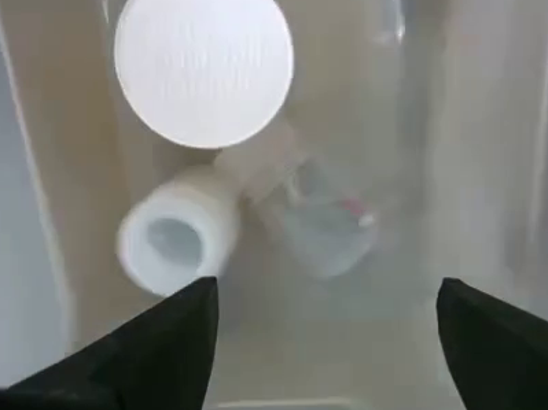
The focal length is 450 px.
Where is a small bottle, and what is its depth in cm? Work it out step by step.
Location: (319, 221)
Edge pixels: (268, 228), (330, 168)
Size in pixels = sqrt((330 - 268)^2 + (228 - 168)^2) = 86 px
Real size: about 3.8 cm
Depth = focal length * real size / size in pixels = 450 * 3.8 / 86 = 19.9 cm
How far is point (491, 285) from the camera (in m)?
0.203
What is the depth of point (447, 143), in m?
0.185
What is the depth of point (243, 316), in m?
0.214
